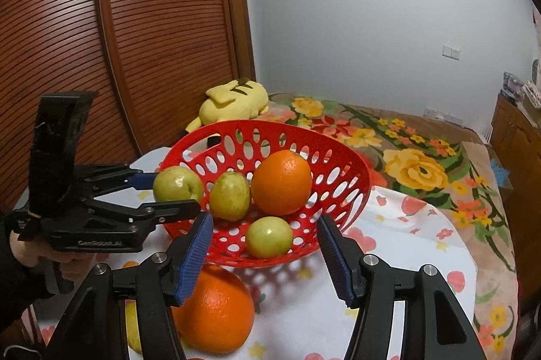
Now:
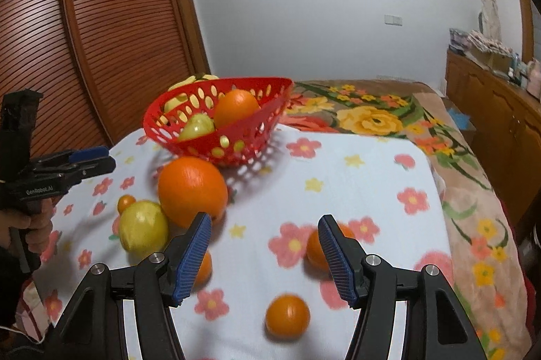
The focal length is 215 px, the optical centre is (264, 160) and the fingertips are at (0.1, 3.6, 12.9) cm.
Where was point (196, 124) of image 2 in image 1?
[227, 192]
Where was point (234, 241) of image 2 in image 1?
out of view
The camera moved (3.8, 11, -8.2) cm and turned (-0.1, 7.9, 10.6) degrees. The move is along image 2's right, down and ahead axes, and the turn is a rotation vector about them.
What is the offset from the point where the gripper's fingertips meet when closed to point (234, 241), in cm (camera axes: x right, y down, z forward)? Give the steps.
In image 1: out of view, so can't triangulate
Depth ≈ 22.5 cm
Right of the camera ≈ -3.3 cm
Down from the camera ≈ 8.9 cm
Offset = (right, down, depth) − fingertips = (-3.3, 8.9, 22.5) − (0.1, 3.6, 12.9) = (-3.4, 5.3, 9.6) cm
Is that point where the fingertips would close? no
